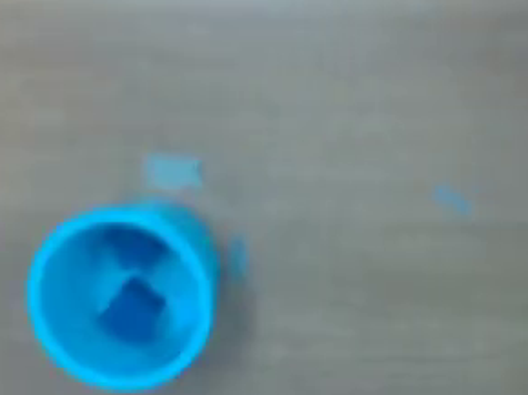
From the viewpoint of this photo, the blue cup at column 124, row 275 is 0.649 m away.
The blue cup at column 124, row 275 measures 0.102 m across.
